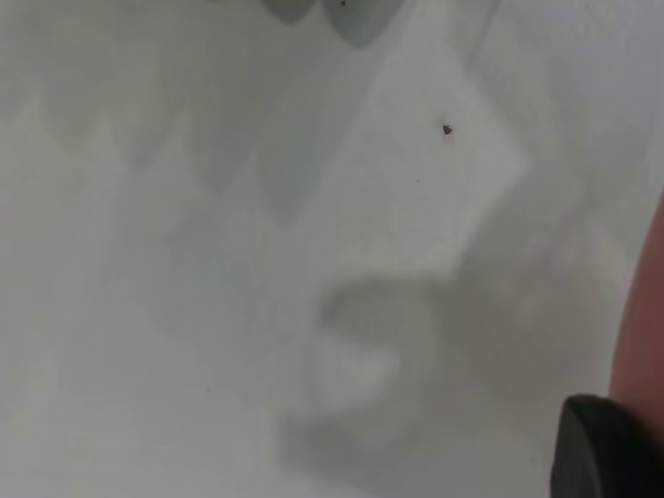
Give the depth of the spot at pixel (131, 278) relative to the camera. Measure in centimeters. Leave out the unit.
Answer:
38.3
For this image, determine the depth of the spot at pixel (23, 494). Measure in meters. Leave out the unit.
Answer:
0.379
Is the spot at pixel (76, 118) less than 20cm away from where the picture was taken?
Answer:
No.
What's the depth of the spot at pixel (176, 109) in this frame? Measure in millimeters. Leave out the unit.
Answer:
387
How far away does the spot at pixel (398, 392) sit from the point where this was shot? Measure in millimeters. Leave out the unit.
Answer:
369
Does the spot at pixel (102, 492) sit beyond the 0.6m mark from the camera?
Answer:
No.
